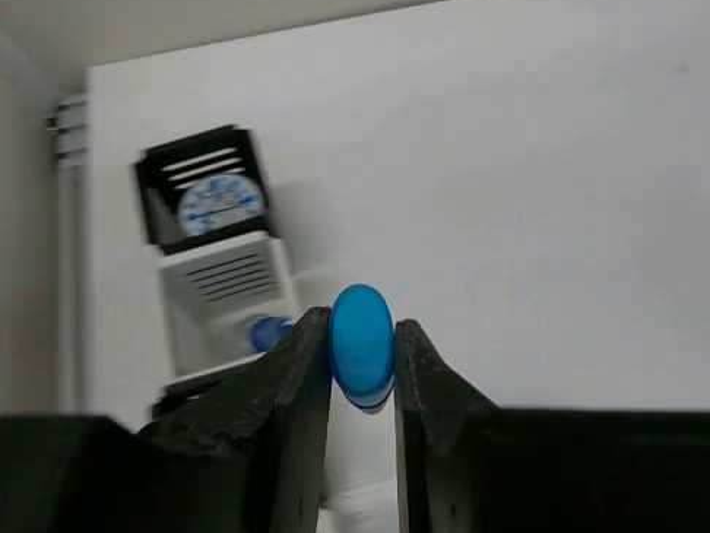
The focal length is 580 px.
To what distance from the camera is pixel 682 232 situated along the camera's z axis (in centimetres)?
46.9

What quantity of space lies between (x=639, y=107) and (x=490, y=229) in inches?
7.82

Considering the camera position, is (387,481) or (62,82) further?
(62,82)

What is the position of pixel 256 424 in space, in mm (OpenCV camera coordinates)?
(-13, 21, 79)

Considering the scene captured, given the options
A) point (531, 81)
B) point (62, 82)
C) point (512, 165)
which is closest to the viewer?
point (512, 165)

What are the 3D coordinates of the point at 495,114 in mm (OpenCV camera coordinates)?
(132, -142, 530)

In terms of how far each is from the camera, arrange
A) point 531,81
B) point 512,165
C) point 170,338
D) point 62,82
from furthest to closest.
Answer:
point 62,82 > point 531,81 > point 512,165 > point 170,338

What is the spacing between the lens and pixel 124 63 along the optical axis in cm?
58.3

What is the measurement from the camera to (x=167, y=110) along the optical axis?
21.91 inches

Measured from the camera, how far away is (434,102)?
0.540m

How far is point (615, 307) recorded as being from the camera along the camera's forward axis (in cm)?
44.6

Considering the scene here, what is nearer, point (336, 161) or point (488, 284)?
point (488, 284)

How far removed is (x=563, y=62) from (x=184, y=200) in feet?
1.257

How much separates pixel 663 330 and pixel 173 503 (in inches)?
18.28

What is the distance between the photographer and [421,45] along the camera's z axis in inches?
22.38

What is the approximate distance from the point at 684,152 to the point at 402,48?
0.931 ft

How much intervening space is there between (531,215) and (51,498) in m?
0.482

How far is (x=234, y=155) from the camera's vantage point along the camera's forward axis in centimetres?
43.2

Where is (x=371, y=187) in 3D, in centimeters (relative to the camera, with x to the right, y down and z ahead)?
(1.5, -7.0, 50.7)

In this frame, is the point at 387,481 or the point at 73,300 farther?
the point at 73,300

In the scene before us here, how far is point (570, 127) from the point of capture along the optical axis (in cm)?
51.9

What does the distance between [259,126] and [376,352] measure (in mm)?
444

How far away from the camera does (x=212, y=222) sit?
420 millimetres
